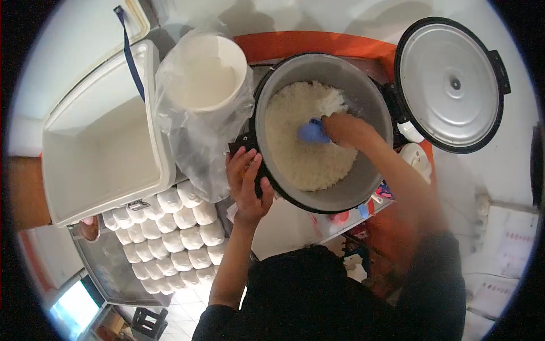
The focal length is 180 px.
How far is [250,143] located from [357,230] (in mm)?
1533

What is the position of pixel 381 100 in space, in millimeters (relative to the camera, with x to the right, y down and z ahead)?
(273, -171, 376)

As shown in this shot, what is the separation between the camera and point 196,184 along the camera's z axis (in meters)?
0.306

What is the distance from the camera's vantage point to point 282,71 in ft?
1.065

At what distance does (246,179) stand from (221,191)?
5.7 cm

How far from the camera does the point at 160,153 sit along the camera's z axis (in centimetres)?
23.1

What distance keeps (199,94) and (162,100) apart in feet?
0.184

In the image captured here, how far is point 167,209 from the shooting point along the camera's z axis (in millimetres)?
444

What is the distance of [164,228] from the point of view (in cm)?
47.1

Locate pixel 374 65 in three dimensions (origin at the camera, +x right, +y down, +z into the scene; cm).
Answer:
(57.7, -59.6, 79.0)

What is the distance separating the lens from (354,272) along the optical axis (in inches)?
38.98

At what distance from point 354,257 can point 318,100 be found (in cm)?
111.0

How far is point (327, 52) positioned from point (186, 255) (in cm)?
110.9

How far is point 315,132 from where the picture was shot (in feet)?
1.474

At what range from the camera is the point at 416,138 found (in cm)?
59.0

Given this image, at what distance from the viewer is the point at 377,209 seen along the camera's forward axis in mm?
762

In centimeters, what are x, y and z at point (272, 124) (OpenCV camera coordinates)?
(-1.3, -11.6, 47.4)

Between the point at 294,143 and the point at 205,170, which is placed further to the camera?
the point at 294,143

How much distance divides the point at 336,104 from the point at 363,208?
41.6 cm
